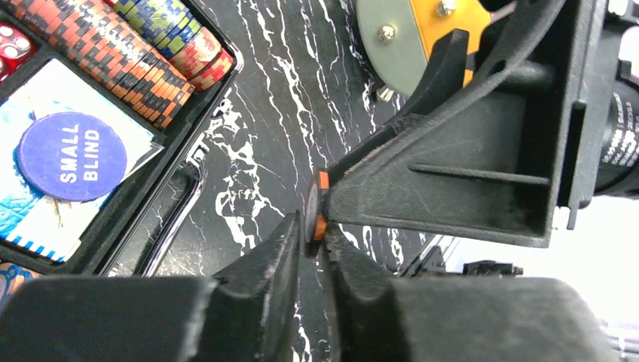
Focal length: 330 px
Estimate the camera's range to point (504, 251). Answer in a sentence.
The camera is 0.732 metres from point (504, 251).
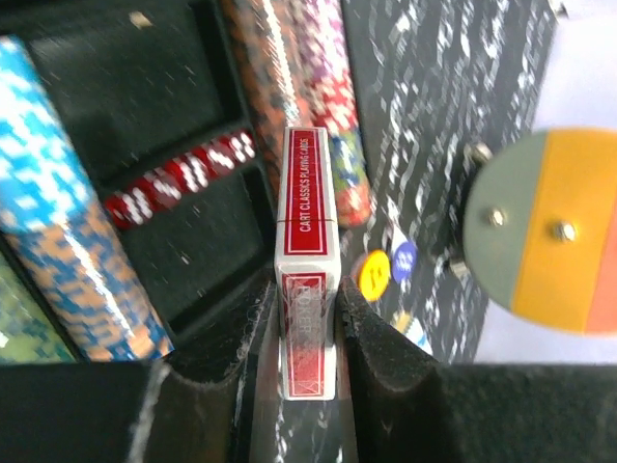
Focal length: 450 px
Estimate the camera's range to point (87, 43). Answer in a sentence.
The camera is 0.211 metres from point (87, 43).
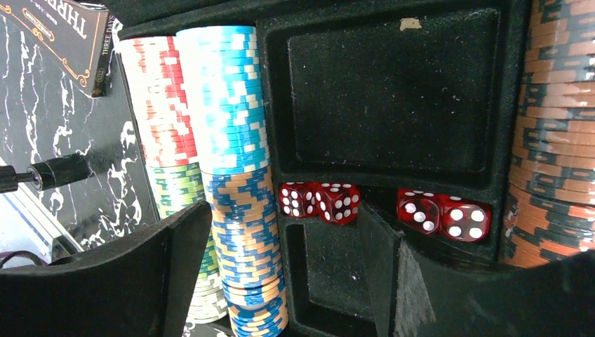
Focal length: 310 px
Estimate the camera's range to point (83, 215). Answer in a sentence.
The camera is 0.338 metres from point (83, 215).
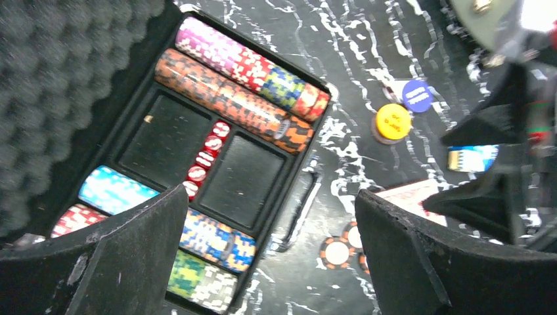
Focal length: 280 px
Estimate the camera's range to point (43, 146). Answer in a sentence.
The camera is 0.244 metres from point (43, 146).
